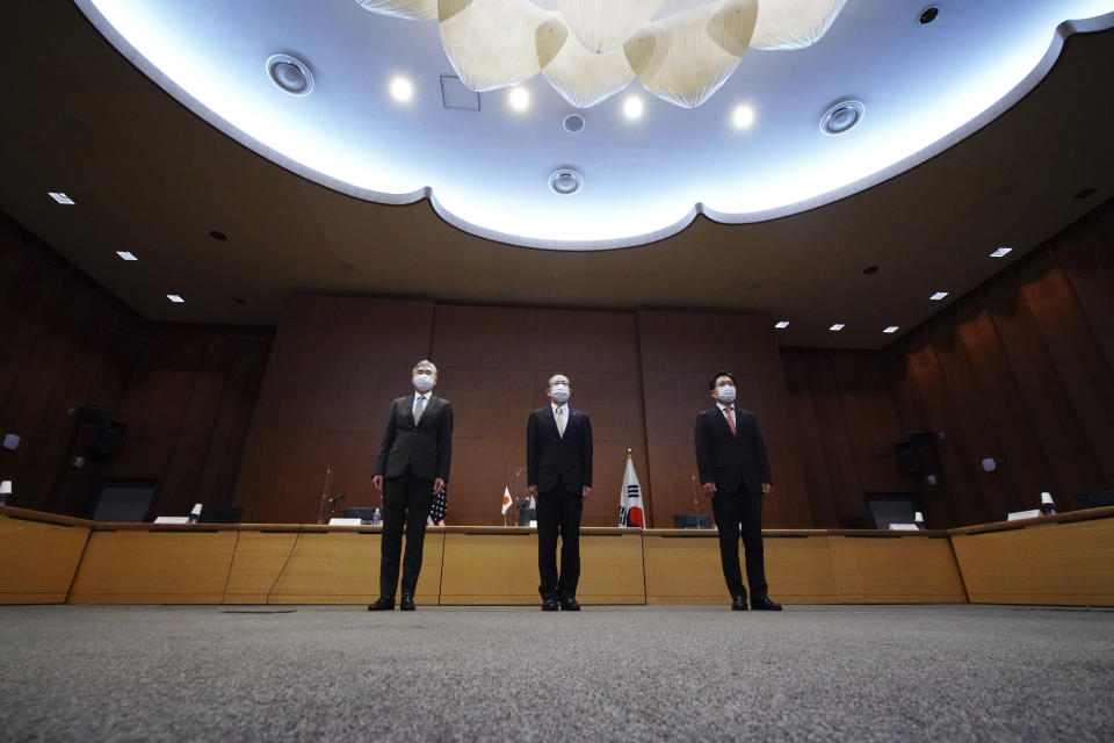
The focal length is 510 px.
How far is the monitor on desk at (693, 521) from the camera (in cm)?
485.2
